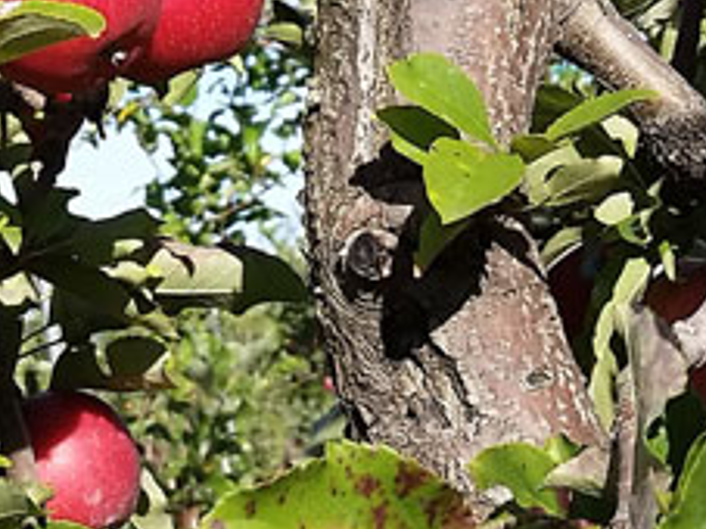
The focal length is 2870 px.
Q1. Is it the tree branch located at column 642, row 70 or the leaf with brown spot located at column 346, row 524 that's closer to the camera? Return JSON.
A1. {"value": "leaf with brown spot"}

